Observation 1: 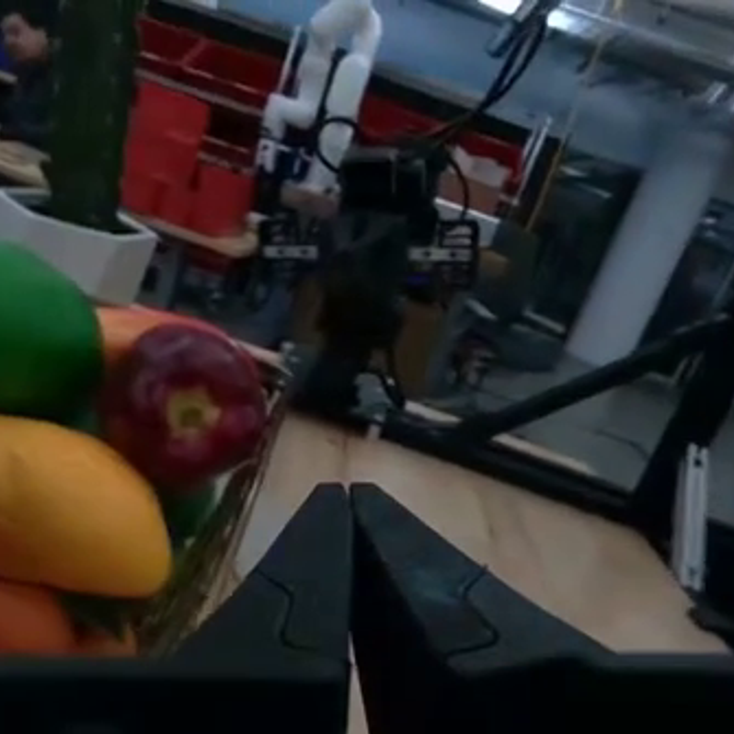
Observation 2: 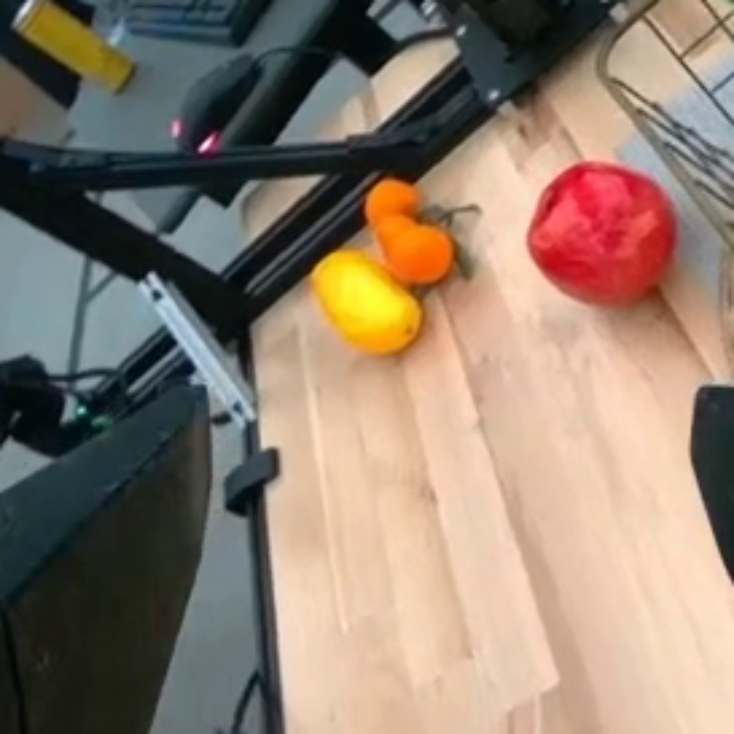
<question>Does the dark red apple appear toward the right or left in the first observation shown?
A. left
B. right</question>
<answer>A. left</answer>
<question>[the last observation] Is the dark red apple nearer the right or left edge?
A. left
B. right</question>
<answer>B. right</answer>
